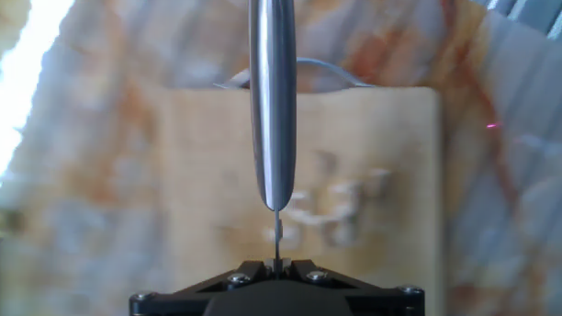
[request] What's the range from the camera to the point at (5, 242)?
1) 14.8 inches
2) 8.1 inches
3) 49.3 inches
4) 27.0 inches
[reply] 1
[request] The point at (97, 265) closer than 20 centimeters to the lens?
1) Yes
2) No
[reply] 2
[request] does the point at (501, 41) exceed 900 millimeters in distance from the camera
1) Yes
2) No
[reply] 2
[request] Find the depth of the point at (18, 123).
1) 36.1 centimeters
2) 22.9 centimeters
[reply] 1
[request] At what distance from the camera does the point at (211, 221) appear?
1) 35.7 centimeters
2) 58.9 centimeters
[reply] 1
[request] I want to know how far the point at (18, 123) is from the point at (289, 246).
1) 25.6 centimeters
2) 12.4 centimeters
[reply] 1
